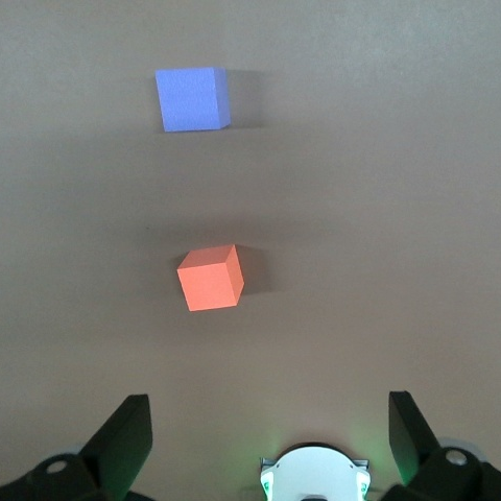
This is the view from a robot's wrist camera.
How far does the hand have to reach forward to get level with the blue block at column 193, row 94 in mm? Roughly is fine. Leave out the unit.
267
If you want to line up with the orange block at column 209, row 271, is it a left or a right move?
left
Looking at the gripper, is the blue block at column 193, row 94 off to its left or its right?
left
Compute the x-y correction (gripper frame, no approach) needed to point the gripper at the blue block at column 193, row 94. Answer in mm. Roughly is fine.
left by 91; up by 190
